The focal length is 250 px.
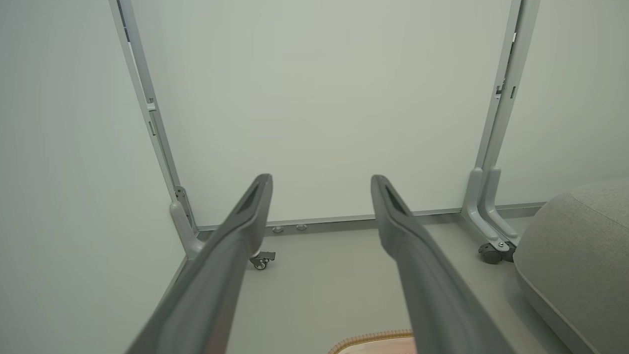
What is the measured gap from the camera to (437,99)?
0.69 metres

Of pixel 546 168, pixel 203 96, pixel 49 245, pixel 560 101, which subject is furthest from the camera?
pixel 546 168

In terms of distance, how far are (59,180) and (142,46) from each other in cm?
40.3

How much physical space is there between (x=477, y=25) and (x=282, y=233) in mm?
861

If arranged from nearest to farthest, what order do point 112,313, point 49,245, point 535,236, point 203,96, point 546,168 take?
point 49,245
point 112,313
point 535,236
point 203,96
point 546,168

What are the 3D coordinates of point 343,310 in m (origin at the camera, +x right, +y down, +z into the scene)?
(0.074, 0.341, 0.630)

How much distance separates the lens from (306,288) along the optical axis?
69.3 cm

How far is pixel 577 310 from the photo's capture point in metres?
0.43

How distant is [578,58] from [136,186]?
1.21 m

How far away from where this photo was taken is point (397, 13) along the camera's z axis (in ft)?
1.92

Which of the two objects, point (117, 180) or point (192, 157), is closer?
point (117, 180)

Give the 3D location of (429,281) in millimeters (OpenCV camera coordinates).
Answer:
(31, 28, 67)

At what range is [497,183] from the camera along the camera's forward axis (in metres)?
0.81

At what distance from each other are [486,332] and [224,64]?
0.69m

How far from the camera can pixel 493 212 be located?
829 millimetres

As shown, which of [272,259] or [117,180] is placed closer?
[117,180]

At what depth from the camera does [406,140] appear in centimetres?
73.9

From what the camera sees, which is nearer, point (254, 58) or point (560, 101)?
point (254, 58)

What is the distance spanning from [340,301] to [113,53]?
0.76m

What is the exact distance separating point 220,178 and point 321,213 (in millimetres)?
345

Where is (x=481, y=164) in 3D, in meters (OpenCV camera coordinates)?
(0.552, -0.040, 0.797)

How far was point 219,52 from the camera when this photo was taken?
59.6 centimetres

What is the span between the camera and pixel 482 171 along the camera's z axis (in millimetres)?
795
